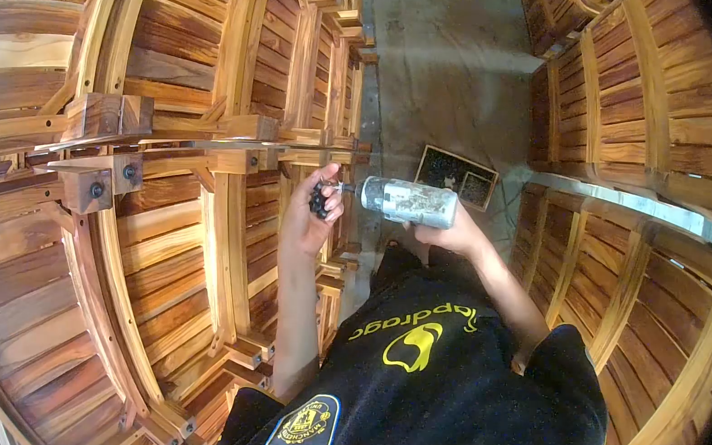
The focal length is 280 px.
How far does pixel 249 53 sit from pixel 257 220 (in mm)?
419

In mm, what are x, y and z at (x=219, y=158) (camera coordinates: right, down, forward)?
(-254, -121, 467)

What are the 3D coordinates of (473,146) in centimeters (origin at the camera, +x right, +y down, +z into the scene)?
(53.2, -33.8, 114.1)

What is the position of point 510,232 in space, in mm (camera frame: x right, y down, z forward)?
(751, 45, 1195)

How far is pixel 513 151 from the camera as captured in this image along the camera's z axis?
3.536 ft

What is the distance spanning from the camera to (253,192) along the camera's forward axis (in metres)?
0.680

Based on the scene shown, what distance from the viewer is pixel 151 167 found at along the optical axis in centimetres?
33.2

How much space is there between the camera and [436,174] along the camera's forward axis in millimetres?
1224

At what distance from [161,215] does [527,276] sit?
3.944 ft

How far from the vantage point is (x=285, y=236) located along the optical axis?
37.0 centimetres

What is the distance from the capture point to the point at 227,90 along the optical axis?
444mm

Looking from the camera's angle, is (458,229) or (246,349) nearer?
(458,229)

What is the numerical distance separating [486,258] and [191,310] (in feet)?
1.878

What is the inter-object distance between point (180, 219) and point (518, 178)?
1279mm

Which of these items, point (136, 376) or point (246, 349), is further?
point (246, 349)

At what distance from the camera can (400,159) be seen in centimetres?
125.6

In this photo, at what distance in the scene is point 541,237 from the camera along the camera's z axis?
0.891 m

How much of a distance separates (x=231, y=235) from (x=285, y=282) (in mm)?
245

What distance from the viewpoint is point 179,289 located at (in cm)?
46.2

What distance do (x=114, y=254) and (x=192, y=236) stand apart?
0.218 m
